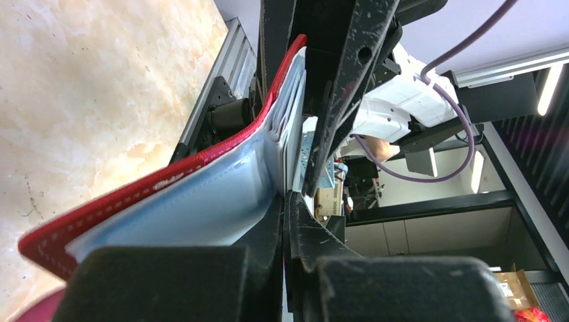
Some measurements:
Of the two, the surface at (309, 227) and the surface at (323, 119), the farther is the surface at (323, 119).
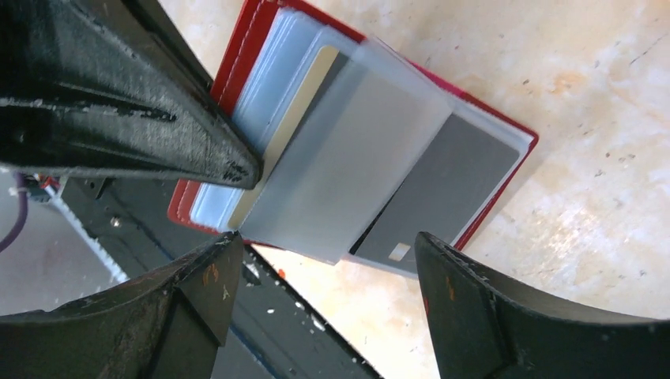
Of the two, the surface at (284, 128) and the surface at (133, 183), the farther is the surface at (133, 183).
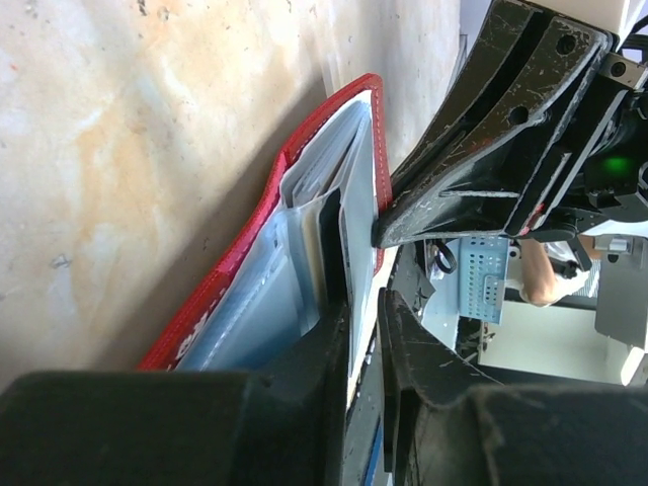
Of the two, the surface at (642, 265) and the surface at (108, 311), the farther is the surface at (642, 265).
